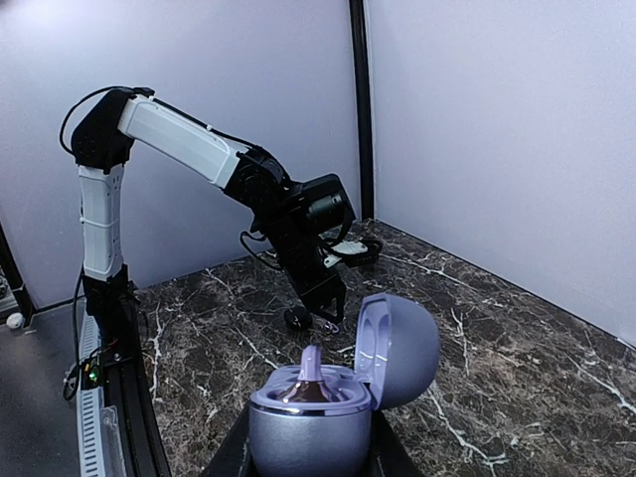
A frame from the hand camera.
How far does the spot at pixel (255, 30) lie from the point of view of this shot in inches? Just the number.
28.7
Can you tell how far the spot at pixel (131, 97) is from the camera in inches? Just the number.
14.9
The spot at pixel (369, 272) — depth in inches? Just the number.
29.2
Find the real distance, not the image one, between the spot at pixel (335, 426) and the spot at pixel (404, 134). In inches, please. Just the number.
35.1
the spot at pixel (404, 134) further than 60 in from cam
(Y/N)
N
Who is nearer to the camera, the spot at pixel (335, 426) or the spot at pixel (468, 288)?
spot at pixel (335, 426)
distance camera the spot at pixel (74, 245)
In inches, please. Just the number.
26.7
